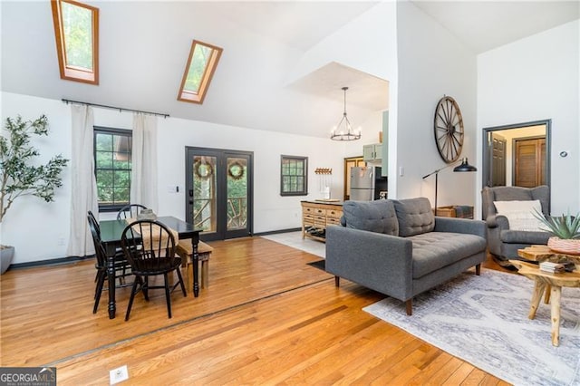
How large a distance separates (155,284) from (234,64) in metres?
3.71

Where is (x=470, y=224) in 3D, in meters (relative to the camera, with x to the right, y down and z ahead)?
(2.38, 0.41, 3.59)

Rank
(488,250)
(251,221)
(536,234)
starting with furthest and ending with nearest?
(251,221)
(488,250)
(536,234)

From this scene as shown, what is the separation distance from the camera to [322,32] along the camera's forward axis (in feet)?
14.7

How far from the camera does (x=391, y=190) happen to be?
4.04 meters

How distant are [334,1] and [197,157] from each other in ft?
11.8

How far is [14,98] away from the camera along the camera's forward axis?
386cm

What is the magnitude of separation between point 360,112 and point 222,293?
19.2ft

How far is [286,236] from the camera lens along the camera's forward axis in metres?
6.23

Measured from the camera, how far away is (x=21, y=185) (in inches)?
147

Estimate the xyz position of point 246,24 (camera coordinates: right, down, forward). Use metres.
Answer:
(-0.67, -2.64, 4.26)

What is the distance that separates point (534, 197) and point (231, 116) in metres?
5.60

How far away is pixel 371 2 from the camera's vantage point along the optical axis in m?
3.81

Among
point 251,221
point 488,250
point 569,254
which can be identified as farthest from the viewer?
point 251,221

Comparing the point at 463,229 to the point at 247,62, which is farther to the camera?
the point at 247,62

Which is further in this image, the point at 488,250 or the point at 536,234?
the point at 488,250

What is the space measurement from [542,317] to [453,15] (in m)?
4.38

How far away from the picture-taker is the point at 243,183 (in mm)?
6168

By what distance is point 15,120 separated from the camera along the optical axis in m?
3.84

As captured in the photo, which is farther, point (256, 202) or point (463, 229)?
point (256, 202)

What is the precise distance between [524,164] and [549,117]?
2324mm

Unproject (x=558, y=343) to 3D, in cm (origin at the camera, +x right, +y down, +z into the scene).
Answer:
(202, 114, 205)

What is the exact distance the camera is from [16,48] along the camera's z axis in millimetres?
3490
